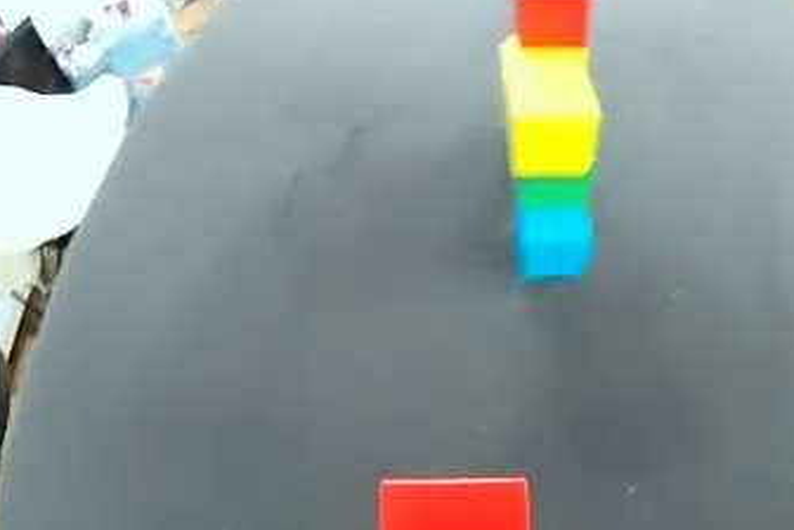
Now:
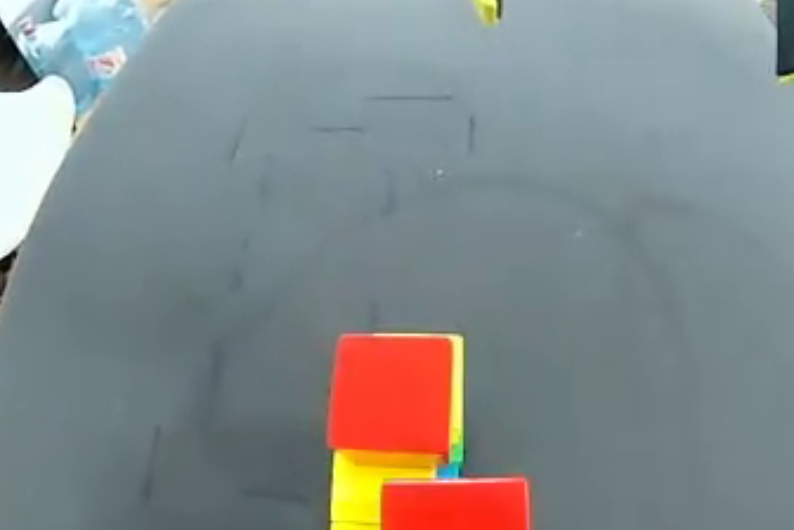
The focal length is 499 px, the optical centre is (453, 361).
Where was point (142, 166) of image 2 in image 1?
[259, 48]
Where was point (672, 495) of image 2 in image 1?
[746, 202]
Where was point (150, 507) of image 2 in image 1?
[282, 240]
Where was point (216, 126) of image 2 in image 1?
[322, 19]
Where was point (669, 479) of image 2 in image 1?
[740, 191]
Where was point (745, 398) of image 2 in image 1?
[782, 151]
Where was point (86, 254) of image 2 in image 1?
[211, 101]
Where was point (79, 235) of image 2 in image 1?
[201, 93]
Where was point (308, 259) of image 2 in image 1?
[422, 73]
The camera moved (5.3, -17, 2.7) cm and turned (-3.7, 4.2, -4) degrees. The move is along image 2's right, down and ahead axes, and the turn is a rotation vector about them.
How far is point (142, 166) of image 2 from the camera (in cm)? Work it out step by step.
Match in image 1: (259, 48)
Lens distortion: too large to triangulate
Depth: about 29.7 cm
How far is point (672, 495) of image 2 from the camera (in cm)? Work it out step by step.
Match in image 1: (746, 202)
Lens distortion: too large to triangulate
Depth: about 23.2 cm
